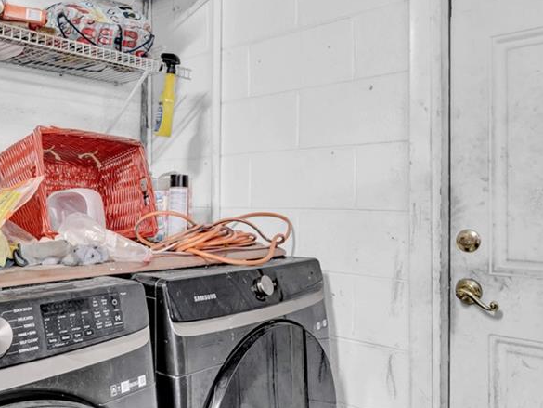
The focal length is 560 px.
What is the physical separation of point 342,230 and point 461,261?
1.12ft

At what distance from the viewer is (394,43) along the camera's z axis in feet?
5.63

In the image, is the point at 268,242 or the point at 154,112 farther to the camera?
the point at 154,112

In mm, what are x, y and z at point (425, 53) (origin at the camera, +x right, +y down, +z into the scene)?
(396, -410, 1668)

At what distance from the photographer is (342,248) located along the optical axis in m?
1.80

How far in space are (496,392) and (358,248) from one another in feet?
1.74

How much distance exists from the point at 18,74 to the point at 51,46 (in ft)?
1.17

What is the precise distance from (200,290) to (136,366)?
0.23m

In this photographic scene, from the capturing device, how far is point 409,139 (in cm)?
168

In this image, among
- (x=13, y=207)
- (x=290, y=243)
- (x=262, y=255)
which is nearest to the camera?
(x=13, y=207)

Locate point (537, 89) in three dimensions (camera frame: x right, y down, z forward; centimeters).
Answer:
(66, -29, 161)

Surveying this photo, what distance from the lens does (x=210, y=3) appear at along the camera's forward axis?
6.88 ft

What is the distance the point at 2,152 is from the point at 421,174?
1.24 metres

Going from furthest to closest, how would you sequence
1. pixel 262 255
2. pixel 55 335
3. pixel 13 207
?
pixel 262 255, pixel 13 207, pixel 55 335

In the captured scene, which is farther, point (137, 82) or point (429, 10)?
point (137, 82)

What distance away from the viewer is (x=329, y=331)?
181cm

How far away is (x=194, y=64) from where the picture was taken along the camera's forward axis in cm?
214

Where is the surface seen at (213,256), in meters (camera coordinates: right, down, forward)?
(-0.16, 0.13, 1.39)

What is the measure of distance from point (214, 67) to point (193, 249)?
88 cm

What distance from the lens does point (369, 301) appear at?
175cm

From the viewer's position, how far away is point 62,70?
1868 millimetres

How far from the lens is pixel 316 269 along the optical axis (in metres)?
1.62

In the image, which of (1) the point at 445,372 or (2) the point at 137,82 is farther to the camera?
(2) the point at 137,82
